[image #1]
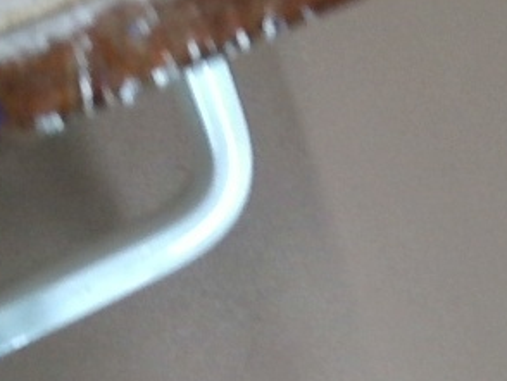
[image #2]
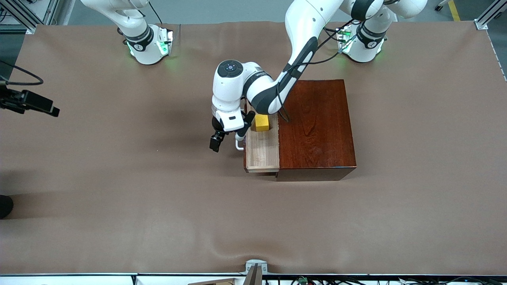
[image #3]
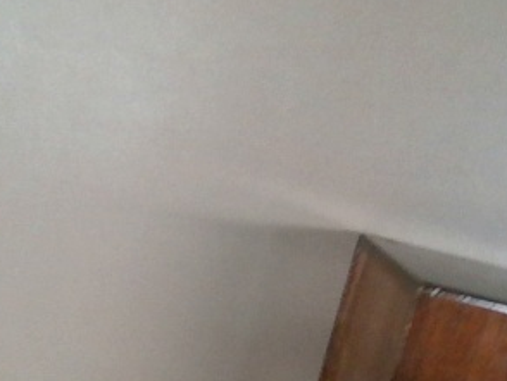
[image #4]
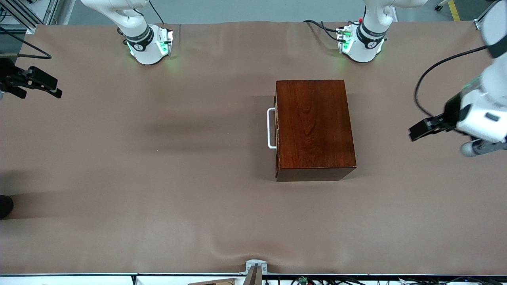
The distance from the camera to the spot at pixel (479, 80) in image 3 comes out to 580 mm.
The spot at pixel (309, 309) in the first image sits 289 mm from the camera.
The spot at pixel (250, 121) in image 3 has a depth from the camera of 581 mm.
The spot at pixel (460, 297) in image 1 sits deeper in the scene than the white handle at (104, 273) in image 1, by 154 mm.
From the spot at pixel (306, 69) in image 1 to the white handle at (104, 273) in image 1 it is 143 mm.
